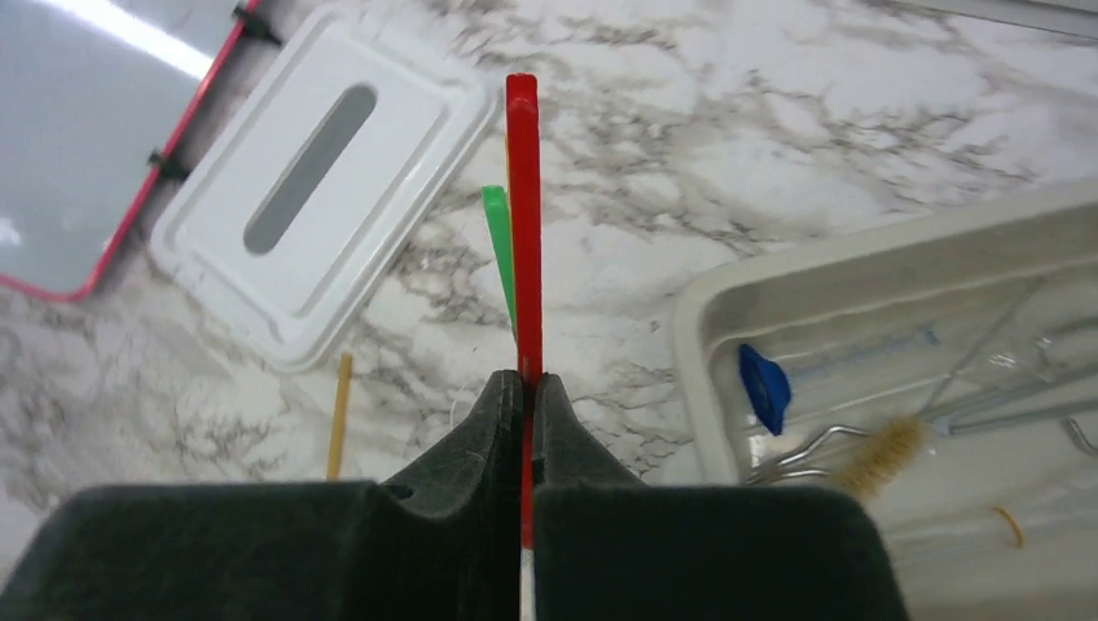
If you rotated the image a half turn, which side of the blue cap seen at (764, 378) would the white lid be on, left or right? right
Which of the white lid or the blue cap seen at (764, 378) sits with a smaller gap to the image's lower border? the blue cap
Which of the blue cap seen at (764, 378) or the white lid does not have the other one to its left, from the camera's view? the white lid
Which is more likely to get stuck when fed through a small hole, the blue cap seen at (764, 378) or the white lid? the white lid
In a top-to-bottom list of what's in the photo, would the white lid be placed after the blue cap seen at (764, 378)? no
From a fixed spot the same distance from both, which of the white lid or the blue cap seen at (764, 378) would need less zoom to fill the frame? the white lid
